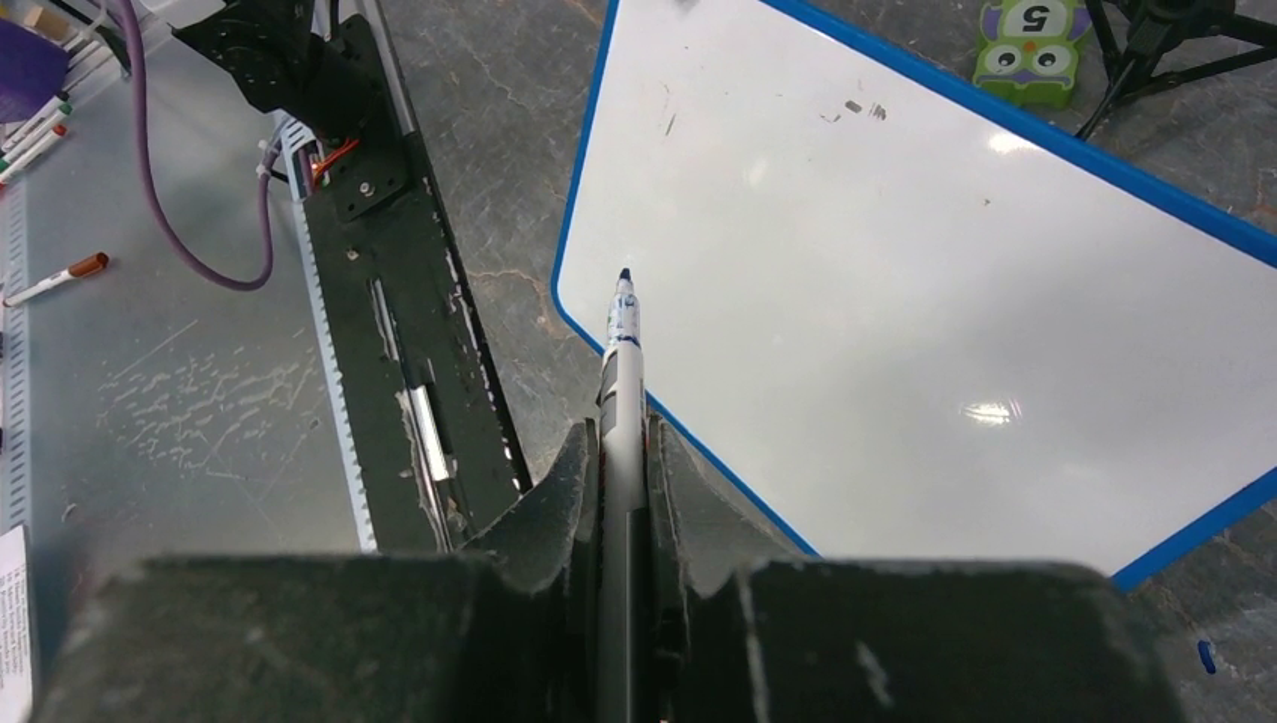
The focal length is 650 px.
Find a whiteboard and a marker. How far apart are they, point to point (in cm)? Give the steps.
Whiteboard: pixel (960, 338), depth: about 23.3 cm
Marker: pixel (86, 267), depth: about 61.6 cm
Offset across the image: about 64.6 cm
Depth offset = 61.6 - 23.3 = 38.3 cm
Total distance = sqrt(offset across the image^2 + depth offset^2) = sqrt(64.6^2 + 38.3^2) = 75.1 cm
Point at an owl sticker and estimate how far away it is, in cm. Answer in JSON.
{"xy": [1030, 29], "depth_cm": 34.7}
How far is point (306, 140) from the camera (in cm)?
56.3
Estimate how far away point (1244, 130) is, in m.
0.317
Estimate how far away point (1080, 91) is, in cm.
34.5
